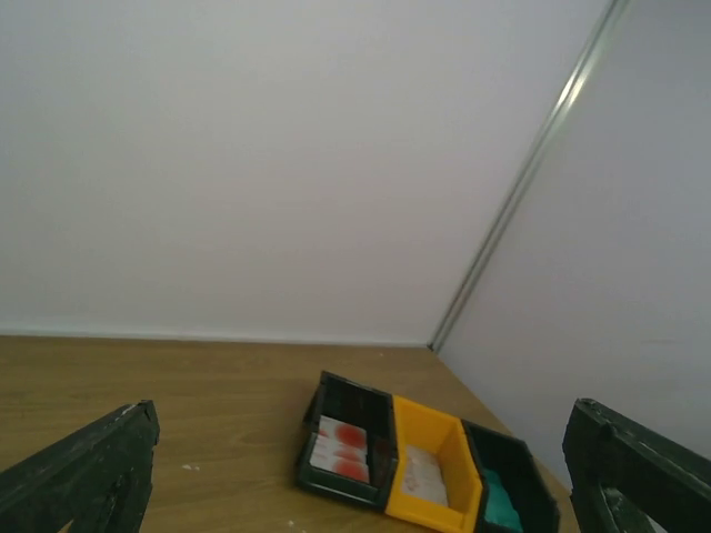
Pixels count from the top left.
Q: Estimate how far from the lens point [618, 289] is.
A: 79.8 cm
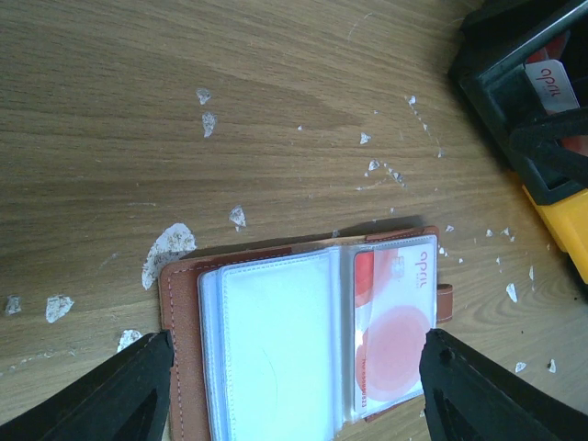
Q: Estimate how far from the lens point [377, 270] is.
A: 18.2 cm
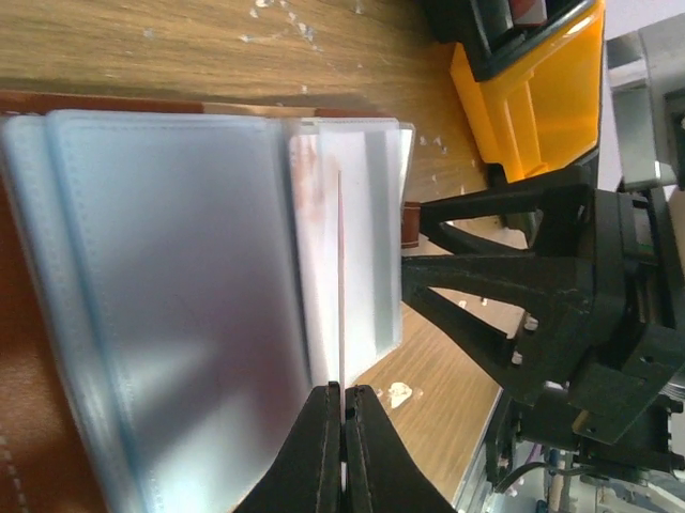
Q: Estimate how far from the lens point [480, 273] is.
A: 15.2 cm
